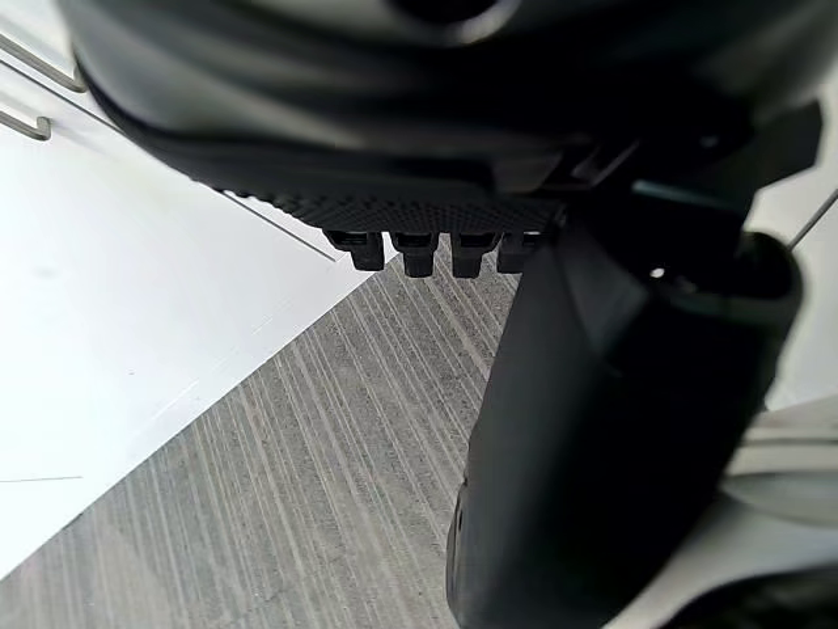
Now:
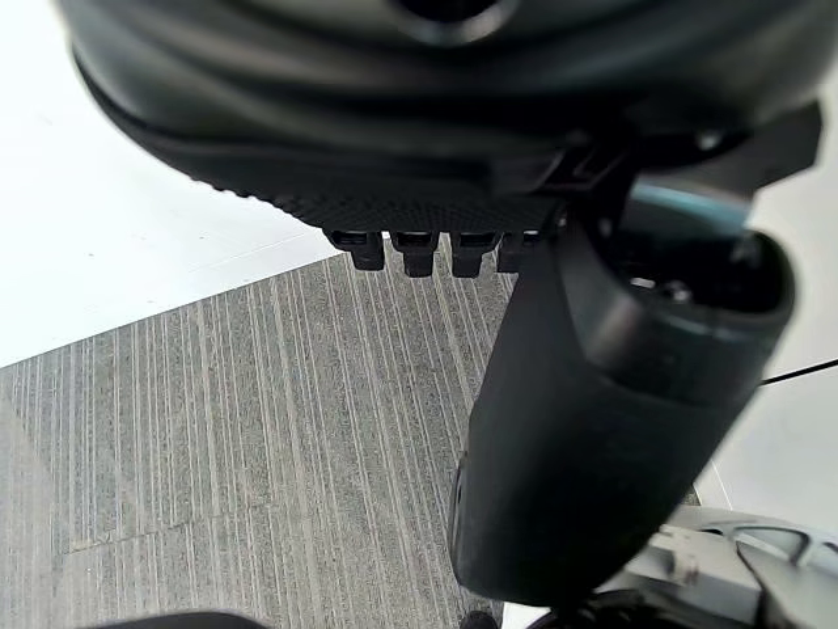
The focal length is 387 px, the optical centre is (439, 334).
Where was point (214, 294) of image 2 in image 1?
[249, 374]
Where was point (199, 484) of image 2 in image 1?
[281, 551]
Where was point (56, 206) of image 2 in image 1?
[87, 341]
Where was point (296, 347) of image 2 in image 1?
[329, 398]
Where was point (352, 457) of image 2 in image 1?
[408, 487]
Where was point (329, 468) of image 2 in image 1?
[390, 503]
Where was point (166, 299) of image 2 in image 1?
[209, 390]
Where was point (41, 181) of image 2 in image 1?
[66, 324]
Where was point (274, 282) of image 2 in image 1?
[295, 345]
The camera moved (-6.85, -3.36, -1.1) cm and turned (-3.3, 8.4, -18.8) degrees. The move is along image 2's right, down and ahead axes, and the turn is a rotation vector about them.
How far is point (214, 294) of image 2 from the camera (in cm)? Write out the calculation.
Same point in image 1: (249, 374)
Lens distortion: small
With the camera's turn undone = (249, 374) rotated by (3.3, -8.4, 18.8) degrees = (174, 276)
Shift in x = 174 - 214 = -40 px
Pixels from centre = 174 - 439 = -265 px
Depth = (focal length × move right - pixels from centre × move ahead) / shift = (387 × (-6.85) - (-265) × (-1.1)) / (-40) = (-2650.95 - 291.5) / (-40) = -2942.45 / (-40) = 73.6 cm
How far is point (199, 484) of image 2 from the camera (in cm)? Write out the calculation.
Same point in image 1: (281, 551)
Lens distortion: small
With the camera's turn undone = (281, 551) rotated by (3.3, -8.4, 18.8) degrees = (153, 465)
Shift in x = 153 - 199 = -46 px
Pixels from centre = 153 - 439 = -286 px
Depth = (focal length × move right - pixels from centre × move ahead) / shift = (387 × (-6.85) - (-286) × (-1.1)) / (-46) = (-2650.95 - 314.6) / (-46) = -2965.55 / (-46) = 64.5 cm
